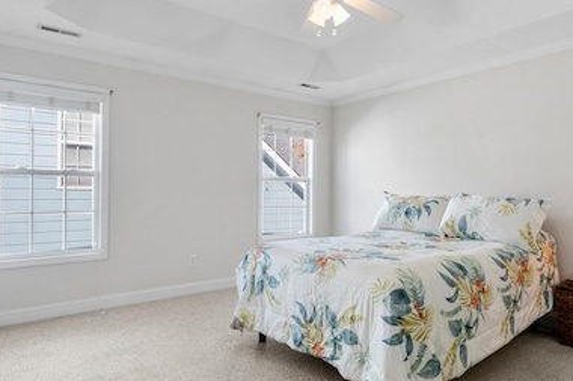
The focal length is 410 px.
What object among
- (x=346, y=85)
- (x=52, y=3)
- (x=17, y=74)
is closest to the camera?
(x=52, y=3)

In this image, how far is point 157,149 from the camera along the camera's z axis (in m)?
4.37

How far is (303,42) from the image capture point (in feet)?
14.0

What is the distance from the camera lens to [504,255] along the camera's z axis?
98.7 inches

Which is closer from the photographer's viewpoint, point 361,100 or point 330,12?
point 330,12

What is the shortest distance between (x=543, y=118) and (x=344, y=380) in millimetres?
2680

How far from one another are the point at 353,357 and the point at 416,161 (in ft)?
9.16

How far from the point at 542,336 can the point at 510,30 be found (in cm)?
239

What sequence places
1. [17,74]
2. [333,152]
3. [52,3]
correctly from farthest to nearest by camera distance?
[333,152] → [17,74] → [52,3]

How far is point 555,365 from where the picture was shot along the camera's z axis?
94.1 inches

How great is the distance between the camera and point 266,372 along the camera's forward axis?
8.30 feet

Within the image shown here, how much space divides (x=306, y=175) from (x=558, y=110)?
311 centimetres

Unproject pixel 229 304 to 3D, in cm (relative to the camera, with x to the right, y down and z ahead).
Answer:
(-52, 112, 408)

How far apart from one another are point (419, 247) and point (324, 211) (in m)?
2.83

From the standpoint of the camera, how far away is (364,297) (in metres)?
2.03

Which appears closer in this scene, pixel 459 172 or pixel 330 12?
pixel 330 12

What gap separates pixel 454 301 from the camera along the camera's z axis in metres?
2.02

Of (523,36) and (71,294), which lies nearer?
(523,36)

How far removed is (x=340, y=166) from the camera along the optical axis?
5445mm

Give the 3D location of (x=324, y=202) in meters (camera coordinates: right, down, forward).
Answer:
(0.56, 0.17, 5.55)

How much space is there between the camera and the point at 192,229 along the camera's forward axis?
457 cm

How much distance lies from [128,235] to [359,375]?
2.94 meters

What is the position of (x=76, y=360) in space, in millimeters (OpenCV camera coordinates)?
(-1341, 1119, 2892)
